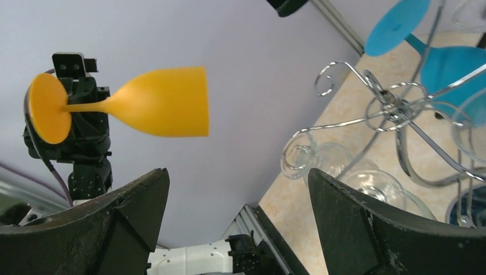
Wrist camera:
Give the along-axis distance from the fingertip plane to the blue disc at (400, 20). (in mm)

Around 183 mm to go.

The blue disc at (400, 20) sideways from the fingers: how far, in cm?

17.1 cm right to line up with the blue disc at (400, 20).

